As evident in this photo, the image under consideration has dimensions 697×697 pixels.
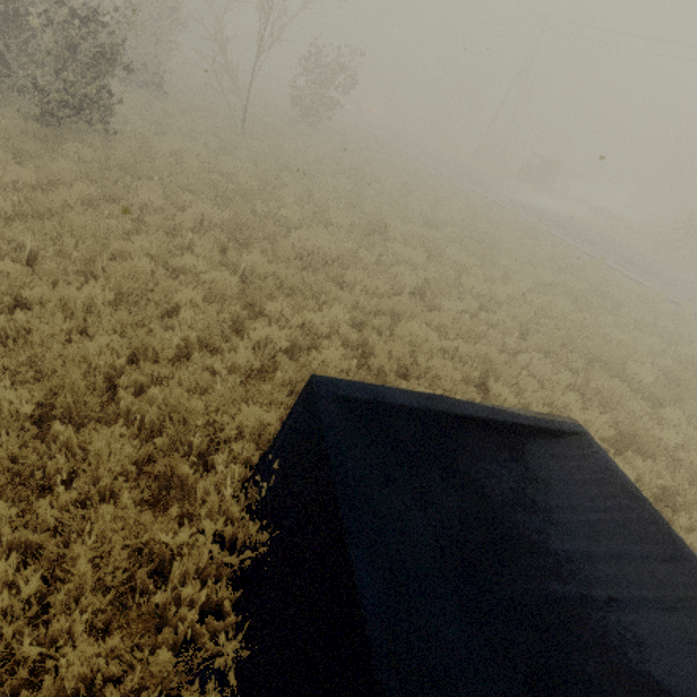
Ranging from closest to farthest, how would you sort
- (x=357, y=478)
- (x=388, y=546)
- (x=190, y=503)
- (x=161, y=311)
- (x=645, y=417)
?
(x=388, y=546), (x=357, y=478), (x=190, y=503), (x=161, y=311), (x=645, y=417)

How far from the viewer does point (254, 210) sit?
1259cm

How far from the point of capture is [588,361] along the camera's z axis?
10649 millimetres

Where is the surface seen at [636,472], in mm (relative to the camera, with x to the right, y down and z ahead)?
(3995, 1716, 7247)

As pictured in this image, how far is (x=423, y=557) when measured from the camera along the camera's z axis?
11.1 ft

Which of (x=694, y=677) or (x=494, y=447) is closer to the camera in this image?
(x=694, y=677)

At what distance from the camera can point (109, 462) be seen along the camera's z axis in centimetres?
441

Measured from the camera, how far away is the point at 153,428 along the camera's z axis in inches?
207

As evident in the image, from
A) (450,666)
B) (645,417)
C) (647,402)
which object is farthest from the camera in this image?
(647,402)

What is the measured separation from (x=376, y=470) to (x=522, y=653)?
1442mm

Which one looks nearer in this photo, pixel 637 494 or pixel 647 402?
pixel 637 494

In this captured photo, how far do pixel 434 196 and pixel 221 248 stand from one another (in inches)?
557

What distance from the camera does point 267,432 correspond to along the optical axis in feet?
17.0

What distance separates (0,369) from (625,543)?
238 inches

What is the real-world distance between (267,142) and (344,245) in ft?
36.6

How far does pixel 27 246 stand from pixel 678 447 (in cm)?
1012

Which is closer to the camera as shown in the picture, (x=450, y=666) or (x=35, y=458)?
(x=450, y=666)

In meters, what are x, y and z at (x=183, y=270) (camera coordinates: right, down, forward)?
(-2.78, -1.32, 8.34)

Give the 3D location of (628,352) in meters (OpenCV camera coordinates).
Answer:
(6.02, 0.07, 11.17)

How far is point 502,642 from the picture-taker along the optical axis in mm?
3177

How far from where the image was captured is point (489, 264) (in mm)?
14299

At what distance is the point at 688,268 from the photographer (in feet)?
90.3
